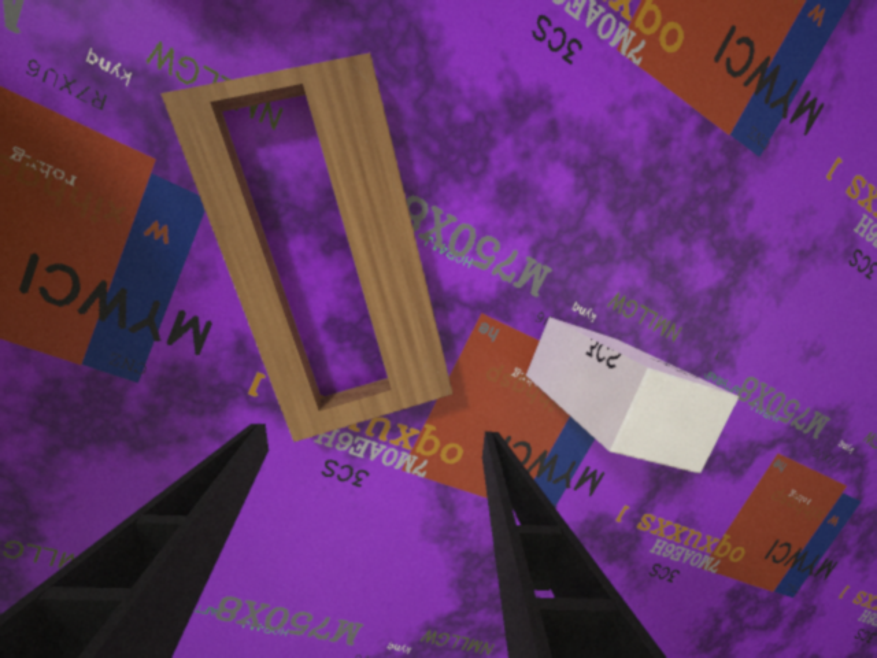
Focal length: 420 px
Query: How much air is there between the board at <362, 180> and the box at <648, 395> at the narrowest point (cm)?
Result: 4.2
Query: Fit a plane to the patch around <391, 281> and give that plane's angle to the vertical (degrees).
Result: 90
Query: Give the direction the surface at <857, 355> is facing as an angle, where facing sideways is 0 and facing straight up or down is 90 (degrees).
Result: 90
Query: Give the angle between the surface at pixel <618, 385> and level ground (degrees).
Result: 90
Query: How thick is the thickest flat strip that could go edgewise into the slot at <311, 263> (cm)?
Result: 3.3
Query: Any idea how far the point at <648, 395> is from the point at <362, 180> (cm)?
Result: 13.0
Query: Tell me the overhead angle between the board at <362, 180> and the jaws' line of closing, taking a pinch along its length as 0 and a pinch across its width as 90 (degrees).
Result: 74
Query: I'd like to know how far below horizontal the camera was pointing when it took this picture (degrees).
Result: 71
